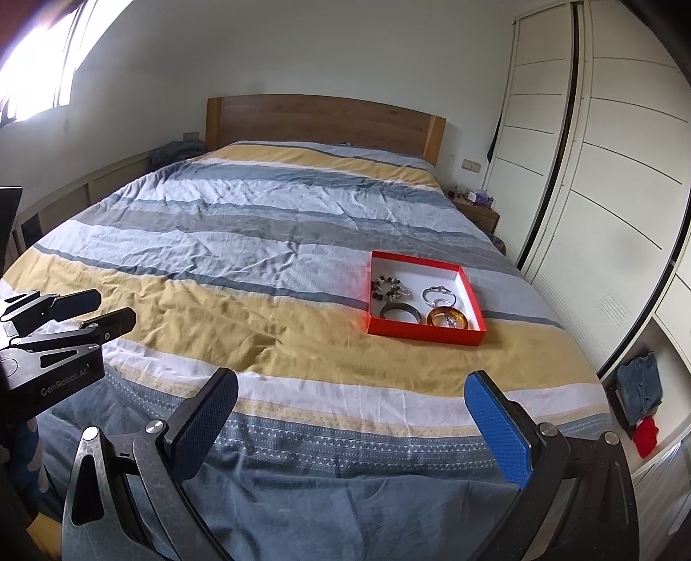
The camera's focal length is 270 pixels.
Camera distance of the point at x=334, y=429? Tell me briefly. The point at x=334, y=429 sits 0.3 m from the camera.
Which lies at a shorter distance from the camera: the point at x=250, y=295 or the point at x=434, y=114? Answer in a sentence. In the comparison between the point at x=250, y=295 and the point at x=434, y=114, the closer to the camera is the point at x=250, y=295.
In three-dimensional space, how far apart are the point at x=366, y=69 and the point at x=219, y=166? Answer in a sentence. Measured in 3D, the distance from the point at x=366, y=69 to the point at x=219, y=166 is 1.3 m.
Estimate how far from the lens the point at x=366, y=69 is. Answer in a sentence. The range from the camera to the point at x=366, y=69 is 1.4 m.
